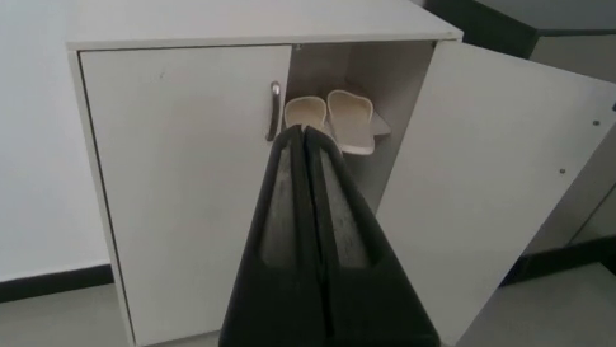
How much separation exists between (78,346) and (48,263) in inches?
7.53

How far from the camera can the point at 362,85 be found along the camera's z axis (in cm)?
80.6

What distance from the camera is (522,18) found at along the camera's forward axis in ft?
2.17

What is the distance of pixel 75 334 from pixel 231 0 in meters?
0.80

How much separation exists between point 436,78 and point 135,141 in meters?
0.42

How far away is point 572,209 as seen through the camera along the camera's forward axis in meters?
1.07

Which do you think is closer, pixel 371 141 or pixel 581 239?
pixel 371 141

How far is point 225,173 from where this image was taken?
55.8cm

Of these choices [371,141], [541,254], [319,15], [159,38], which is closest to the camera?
[159,38]

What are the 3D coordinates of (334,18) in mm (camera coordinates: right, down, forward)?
(33, -198, 527)

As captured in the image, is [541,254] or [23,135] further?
[541,254]

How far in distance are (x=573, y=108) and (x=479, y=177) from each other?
0.515 feet

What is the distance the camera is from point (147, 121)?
45.7cm

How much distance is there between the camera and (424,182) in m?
0.70

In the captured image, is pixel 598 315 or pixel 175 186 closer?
pixel 175 186

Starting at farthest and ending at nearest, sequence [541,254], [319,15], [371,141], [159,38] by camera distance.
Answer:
[541,254] > [371,141] > [319,15] > [159,38]

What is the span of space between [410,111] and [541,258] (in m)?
0.82

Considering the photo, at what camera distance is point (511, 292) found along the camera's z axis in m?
1.25

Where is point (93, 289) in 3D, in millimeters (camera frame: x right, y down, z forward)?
(-513, 276, 956)

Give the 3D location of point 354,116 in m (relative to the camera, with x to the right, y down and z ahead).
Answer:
(0.078, -0.098, 0.716)

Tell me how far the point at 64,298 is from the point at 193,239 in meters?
0.54

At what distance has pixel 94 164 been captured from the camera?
459 millimetres

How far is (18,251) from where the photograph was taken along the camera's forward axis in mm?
831
